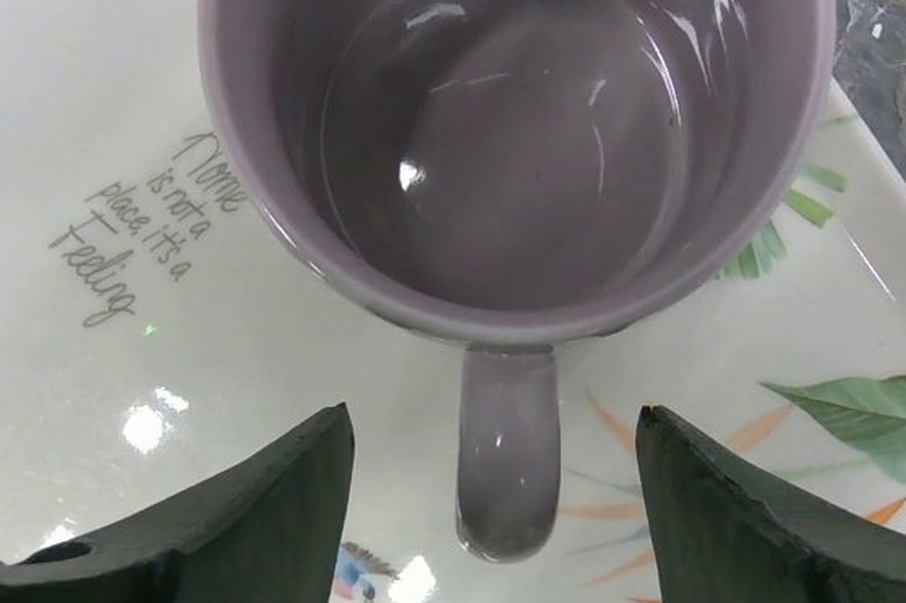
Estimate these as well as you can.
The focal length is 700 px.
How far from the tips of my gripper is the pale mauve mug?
Close to 7.1 centimeters.
